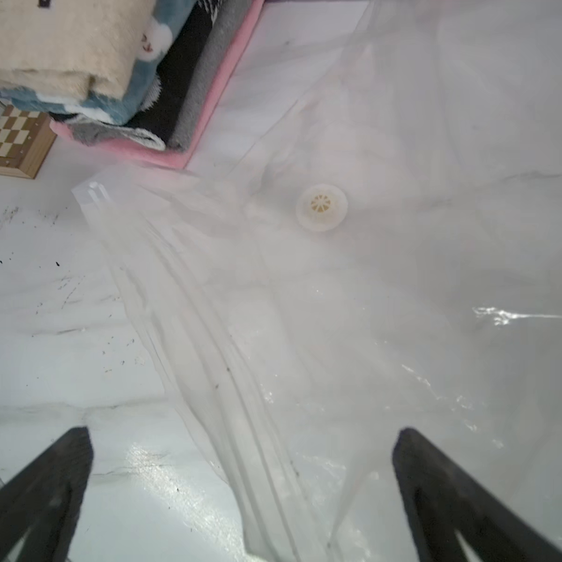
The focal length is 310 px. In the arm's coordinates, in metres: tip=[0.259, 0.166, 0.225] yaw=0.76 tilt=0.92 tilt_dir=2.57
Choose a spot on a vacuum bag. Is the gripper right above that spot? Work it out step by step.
Vacuum bag: at (434, 291)
Spot straight below the gripper: (310, 432)
Offset right in the image ≈ 0.118 m
Offset up in the image ≈ 0.108 m
Image right, in the arm's axes = (cos(yaw), sin(yaw)) = (cos(0.76), sin(0.76)) = (0.725, 0.689)
Image up, in the arm's axes = (-sin(yaw), cos(yaw)) = (-0.689, 0.725)
Move = offset right * image right + offset up * image up = 0.118 * (0.725, 0.689) + 0.108 * (-0.689, 0.725) = (0.011, 0.160) m
Goal = tip + move = (0.259, 0.166) + (0.011, 0.160) = (0.270, 0.326) m
Length of the move = sqrt(0.011^2 + 0.160^2) = 0.160 m
Lined up (within 0.02 m)? 0.160 >= 0.02, so no
